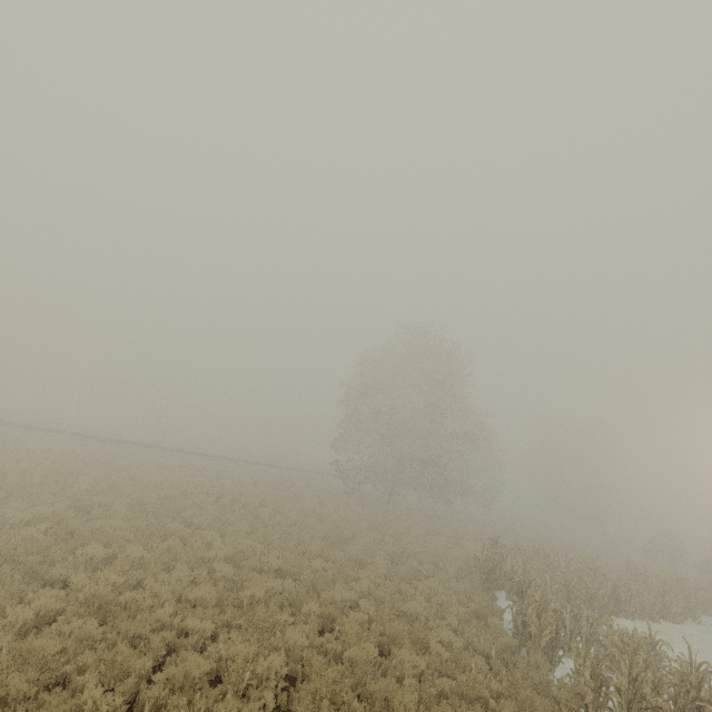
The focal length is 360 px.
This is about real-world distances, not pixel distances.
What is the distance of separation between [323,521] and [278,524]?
456cm

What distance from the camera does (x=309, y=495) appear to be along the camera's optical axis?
94.2 feet

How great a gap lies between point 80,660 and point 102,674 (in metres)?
0.63

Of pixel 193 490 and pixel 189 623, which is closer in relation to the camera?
pixel 189 623

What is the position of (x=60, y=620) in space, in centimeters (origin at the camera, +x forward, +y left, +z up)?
(704, 584, -522)

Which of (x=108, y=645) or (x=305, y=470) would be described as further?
(x=305, y=470)

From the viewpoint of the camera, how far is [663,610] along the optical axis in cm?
1811

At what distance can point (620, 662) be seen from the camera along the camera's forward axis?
8.83m

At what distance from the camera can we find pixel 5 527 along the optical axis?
34.0ft

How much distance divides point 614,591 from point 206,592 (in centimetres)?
1902

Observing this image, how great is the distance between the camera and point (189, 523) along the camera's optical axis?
14.5m

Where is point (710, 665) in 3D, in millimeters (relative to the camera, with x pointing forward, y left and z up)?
(9555, -9510, -8316)

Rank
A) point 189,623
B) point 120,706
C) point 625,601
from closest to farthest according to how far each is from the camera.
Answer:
point 120,706, point 189,623, point 625,601

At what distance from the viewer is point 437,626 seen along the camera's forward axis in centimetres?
1059

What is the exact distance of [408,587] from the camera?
40.5ft

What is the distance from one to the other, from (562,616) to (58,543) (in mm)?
16170

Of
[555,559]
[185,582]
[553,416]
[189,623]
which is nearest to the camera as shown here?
[189,623]

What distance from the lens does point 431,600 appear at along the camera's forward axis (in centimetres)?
1280

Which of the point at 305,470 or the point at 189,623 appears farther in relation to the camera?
the point at 305,470
